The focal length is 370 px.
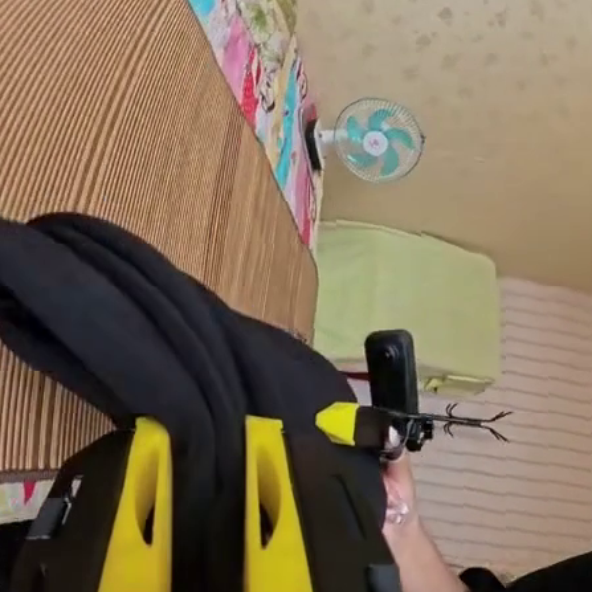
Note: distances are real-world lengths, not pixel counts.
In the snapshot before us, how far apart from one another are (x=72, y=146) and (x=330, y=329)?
185.2 centimetres

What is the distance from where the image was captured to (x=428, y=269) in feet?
7.612

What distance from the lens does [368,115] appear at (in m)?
1.375

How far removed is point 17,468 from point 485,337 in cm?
249.0

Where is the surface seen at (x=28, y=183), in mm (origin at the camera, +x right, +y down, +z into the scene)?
(-218, -116, 272)

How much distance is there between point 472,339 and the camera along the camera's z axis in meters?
2.238

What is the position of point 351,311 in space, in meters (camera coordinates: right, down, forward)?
(0.313, 0.081, 2.149)

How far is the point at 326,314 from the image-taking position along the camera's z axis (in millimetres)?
2125

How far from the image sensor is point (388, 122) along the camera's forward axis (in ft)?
4.479

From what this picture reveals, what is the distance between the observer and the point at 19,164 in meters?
0.262

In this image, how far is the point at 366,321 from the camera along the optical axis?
83.85 inches

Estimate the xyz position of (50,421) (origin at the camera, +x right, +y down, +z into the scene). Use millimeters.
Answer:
(-230, 106, 285)

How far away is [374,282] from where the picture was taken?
223.1cm

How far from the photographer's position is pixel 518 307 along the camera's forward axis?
8.440ft
